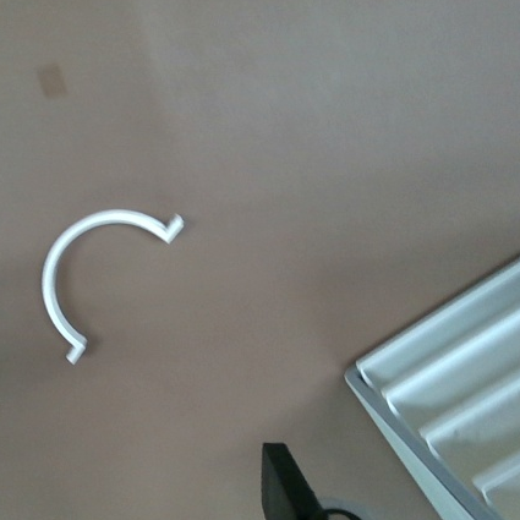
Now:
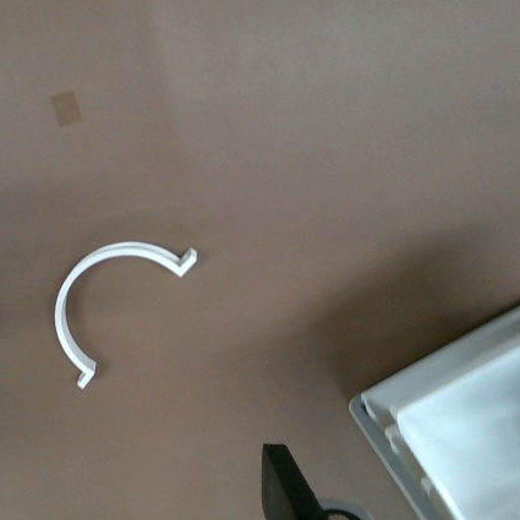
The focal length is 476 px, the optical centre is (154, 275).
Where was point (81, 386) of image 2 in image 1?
[72, 362]
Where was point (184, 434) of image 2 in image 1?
[178, 412]
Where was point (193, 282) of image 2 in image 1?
[181, 249]
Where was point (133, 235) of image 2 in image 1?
[120, 203]
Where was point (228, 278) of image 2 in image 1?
[214, 244]
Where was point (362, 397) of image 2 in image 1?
[358, 366]
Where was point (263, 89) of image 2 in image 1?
[239, 55]
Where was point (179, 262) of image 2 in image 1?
[165, 229]
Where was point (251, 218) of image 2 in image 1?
[234, 182]
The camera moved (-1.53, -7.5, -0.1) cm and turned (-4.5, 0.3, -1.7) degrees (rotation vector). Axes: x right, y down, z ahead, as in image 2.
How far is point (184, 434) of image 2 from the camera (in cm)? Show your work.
Same point in image 1: (178, 412)
Lens distortion: small
Without the rotation = (178, 412) rotated by (4.5, -0.3, 1.7) degrees = (172, 373)
Parallax in y = 373 − 434 = -61 px
Pixels from centre = 373 − 275 = 98 px
Depth = (focal length × move down − pixels from centre × move ahead) ÷ parallax = (476 × (-7.5) − 98 × (-0.1)) ÷ (-61) = (-3570 − (-9.8)) ÷ (-61) = -3560.2 ÷ (-61) = 58.4 cm
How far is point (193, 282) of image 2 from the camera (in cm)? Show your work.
Same point in image 1: (181, 249)
Lens distortion: small
Without the rotation = (181, 249) rotated by (4.5, -0.3, 1.7) degrees = (180, 212)
Parallax in y = 212 − 282 = -70 px
Pixels from centre = 212 − 275 = -63 px
Depth = (focal length × move down − pixels from centre × move ahead) ÷ parallax = (476 × (-7.5) − (-63) × (-0.1)) ÷ (-70) = (-3570 − 6.3) ÷ (-70) = -3576.3 ÷ (-70) = 51.1 cm
